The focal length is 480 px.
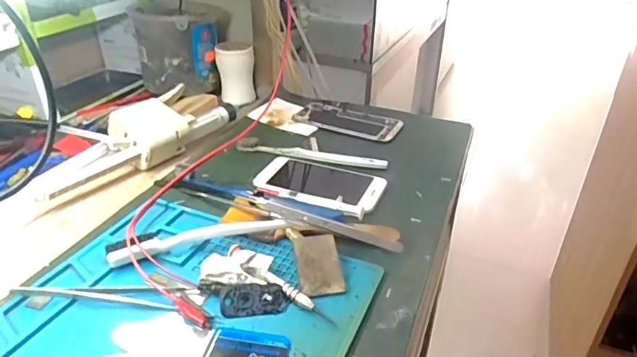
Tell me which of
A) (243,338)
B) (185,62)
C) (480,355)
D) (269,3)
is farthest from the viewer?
(480,355)

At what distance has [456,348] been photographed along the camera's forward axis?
3.981ft

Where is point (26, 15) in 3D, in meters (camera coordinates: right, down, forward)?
(-0.324, -0.182, 0.546)

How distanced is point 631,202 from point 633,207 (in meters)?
0.01

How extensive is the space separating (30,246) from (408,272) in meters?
0.33

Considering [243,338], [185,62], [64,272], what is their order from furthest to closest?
[185,62], [64,272], [243,338]

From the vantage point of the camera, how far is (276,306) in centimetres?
36.7

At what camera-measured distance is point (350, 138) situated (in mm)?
615

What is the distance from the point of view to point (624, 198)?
90.9cm

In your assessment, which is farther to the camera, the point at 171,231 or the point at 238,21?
the point at 238,21

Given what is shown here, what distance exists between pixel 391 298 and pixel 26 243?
328mm

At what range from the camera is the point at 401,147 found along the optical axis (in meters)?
0.59

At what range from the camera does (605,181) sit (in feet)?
3.33

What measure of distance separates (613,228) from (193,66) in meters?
0.88

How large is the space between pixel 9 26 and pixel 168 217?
278mm

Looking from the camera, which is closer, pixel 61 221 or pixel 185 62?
pixel 61 221

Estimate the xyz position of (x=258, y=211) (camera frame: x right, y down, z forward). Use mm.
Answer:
(-55, 31, 449)

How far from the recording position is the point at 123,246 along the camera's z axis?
403mm

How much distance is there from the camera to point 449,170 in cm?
55.0

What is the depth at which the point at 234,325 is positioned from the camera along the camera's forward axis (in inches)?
13.83

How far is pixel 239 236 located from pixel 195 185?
0.10m

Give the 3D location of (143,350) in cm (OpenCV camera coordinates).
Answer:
(-11.9, 11.7, 33.2)

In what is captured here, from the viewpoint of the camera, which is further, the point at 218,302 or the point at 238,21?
the point at 238,21
